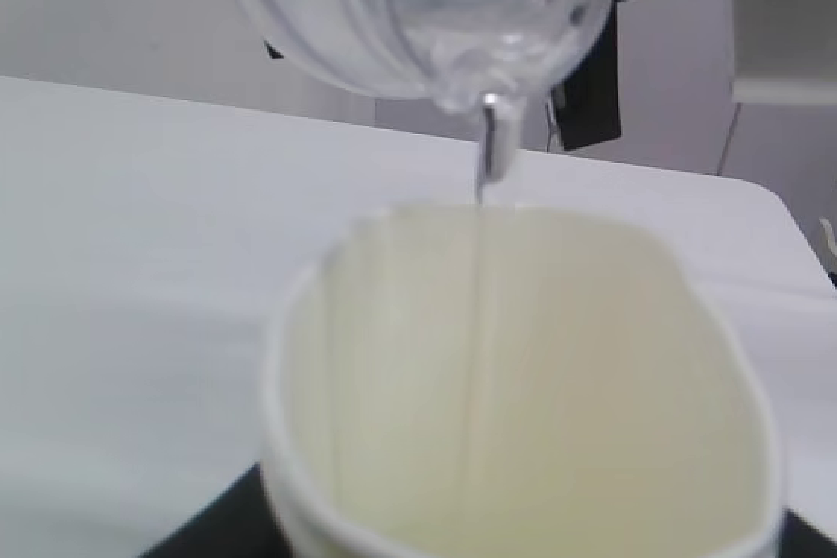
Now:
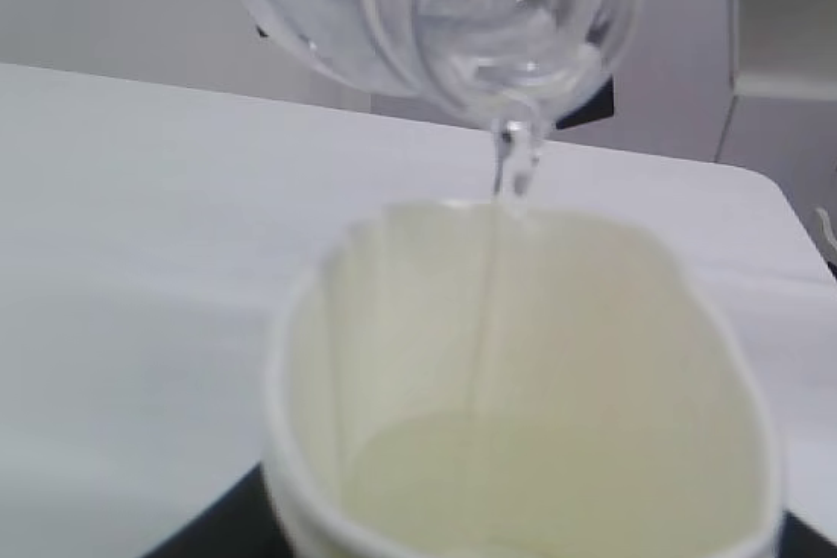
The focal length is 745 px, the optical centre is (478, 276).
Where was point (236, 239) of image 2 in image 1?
[240, 253]
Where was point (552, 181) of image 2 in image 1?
[554, 194]
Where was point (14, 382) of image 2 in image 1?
[19, 396]
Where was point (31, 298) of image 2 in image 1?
[36, 312]
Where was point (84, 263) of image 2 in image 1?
[89, 277]
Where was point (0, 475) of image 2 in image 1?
[5, 488]
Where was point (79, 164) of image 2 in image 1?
[85, 179]
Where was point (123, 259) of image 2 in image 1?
[128, 273]
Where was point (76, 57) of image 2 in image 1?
[82, 72]
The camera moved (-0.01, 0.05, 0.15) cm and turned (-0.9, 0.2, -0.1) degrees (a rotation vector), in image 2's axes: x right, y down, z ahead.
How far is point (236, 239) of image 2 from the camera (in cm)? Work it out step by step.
Match in image 1: (240, 253)
Lens distortion: small
Corrected for the turn = (240, 253) rotated by (0.9, -0.2, 0.1) degrees = (237, 241)
Disparity in y = 241 − 239 = 2 px, too small to triangulate
Depth by eye ≈ 35.6 cm
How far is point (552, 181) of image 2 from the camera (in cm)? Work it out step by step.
Match in image 1: (554, 194)
Lens distortion: small
Corrected for the turn = (554, 194) rotated by (0.9, -0.2, 0.1) degrees = (552, 182)
Disparity in y = 182 − 181 = 1 px, too small to triangulate
Depth by eye ≈ 46.0 cm
